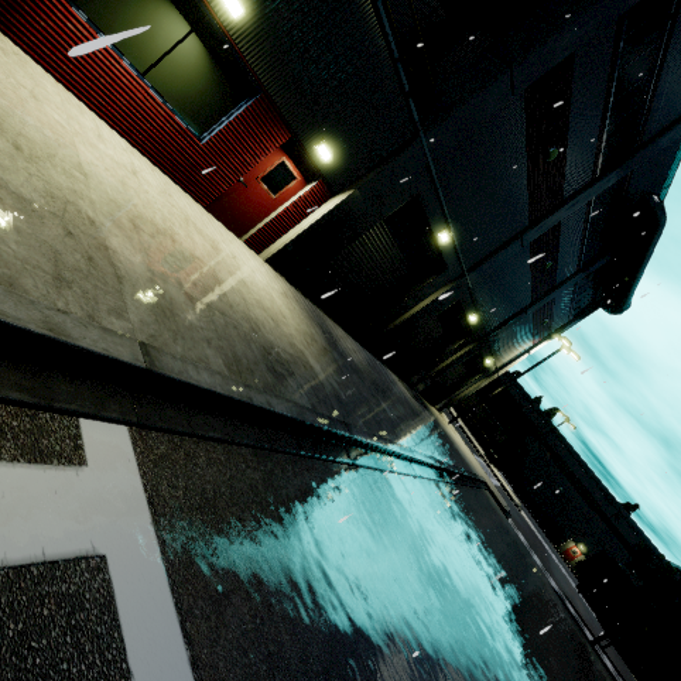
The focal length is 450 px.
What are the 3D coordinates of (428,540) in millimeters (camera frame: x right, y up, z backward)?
(1781, -4047, -9618)

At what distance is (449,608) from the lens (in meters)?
8.07

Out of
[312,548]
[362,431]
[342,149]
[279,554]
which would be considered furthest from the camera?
[342,149]

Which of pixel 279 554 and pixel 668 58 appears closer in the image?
pixel 279 554

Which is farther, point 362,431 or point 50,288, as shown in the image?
point 362,431

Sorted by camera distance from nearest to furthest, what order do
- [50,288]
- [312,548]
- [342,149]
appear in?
[50,288] < [312,548] < [342,149]

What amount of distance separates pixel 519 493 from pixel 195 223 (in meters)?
76.9

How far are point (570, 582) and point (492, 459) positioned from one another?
515 inches

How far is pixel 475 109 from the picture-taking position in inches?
426

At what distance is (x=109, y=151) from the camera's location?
20.8 ft

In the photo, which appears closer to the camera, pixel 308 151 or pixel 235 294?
pixel 235 294

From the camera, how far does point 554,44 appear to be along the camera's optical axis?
10.4 metres

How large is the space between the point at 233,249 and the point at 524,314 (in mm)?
19718

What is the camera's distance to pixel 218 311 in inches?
245

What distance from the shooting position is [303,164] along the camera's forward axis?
1000cm

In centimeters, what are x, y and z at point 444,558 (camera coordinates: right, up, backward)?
(213, -449, -980)

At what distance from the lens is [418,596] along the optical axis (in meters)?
7.08

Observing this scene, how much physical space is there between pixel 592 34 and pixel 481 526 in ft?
51.6

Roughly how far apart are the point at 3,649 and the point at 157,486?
59.0 inches

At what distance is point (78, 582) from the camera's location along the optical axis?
252 centimetres

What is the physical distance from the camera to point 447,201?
1361 centimetres

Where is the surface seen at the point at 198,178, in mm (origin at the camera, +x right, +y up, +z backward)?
(-2884, 3293, -8838)

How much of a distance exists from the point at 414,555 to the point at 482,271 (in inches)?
500
